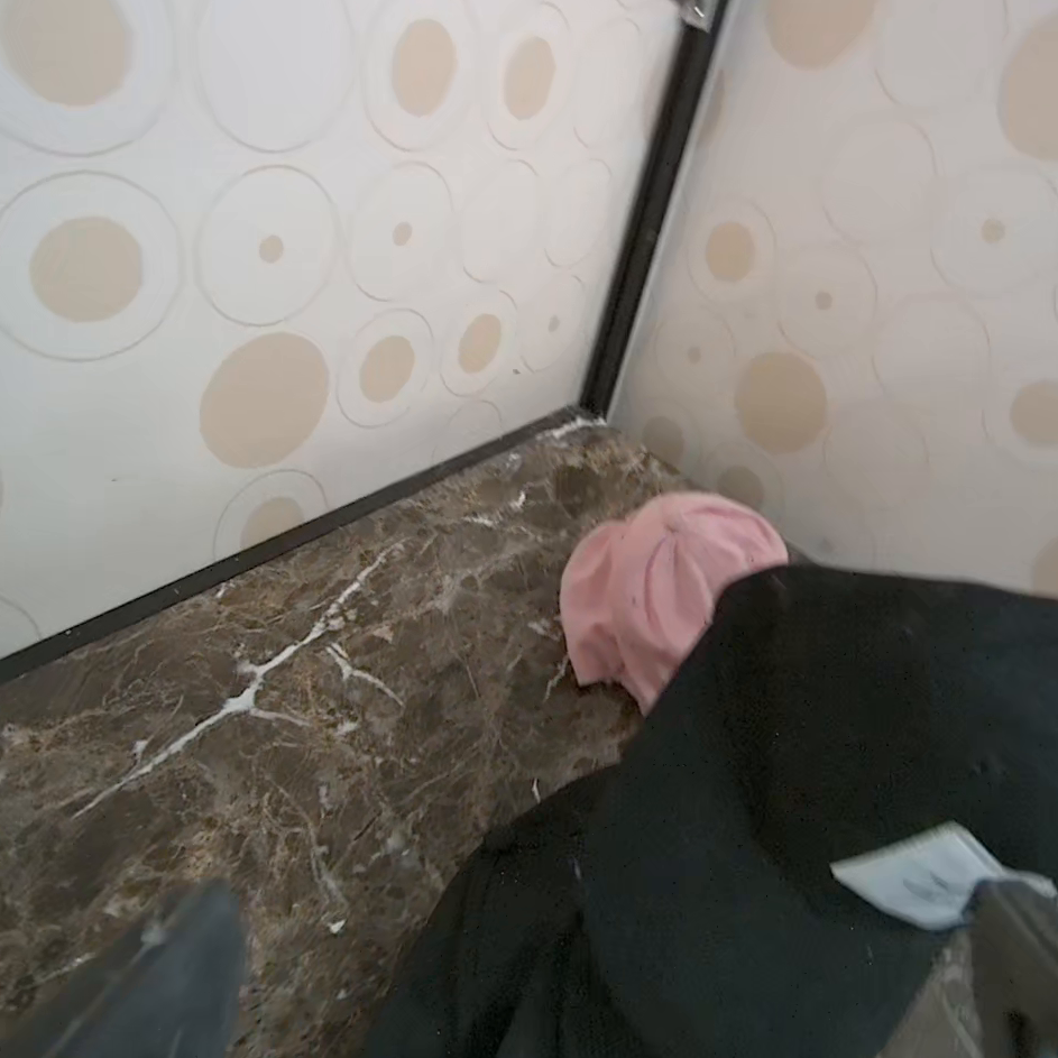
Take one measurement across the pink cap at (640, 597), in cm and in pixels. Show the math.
Actual size ≈ 17.5 cm
Edges: (573, 670), (731, 500)
Apparent size = √((731 - 573)² + (670 - 500)²) = 232 px
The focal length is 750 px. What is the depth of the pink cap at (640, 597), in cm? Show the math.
Depth = focal length · actual size / apparent size = 750 · 17.5 / 232 = 56.6 cm
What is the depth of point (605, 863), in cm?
26.7
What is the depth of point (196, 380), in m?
0.511
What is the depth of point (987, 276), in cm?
66.7
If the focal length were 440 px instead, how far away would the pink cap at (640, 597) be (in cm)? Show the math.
Depth = focal length · actual size / apparent size = 440 · 17.5 / 232 = 33.2 cm
